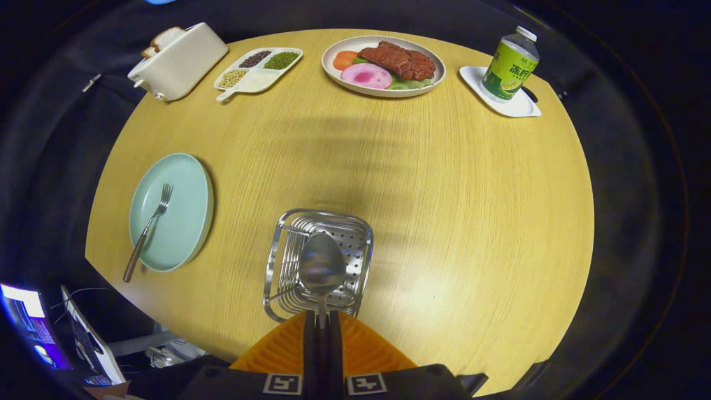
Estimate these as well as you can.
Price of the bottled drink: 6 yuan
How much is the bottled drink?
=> The bottled drink costs 6 yuan.
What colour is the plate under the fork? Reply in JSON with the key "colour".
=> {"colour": "light teal"}
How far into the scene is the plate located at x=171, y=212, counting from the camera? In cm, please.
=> 27.6 centimeters
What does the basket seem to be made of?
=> Shiny metal
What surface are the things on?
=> They are on a light wood-grain table with rounded edges.
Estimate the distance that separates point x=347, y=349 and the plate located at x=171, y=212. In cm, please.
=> 34.9 centimeters
